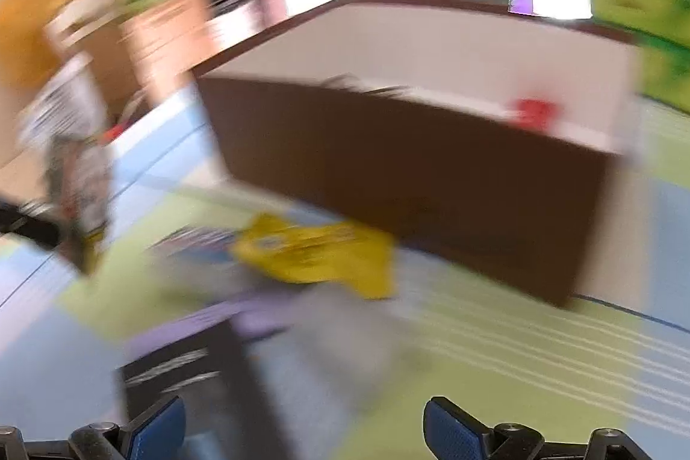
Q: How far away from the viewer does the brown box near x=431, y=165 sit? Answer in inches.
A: Maybe 10.0 in.
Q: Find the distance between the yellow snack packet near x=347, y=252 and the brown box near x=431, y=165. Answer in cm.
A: approx 9.3 cm
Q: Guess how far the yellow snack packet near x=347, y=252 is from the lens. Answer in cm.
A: Approximately 32.1 cm.
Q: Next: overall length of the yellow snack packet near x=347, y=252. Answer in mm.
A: Roughly 111 mm.
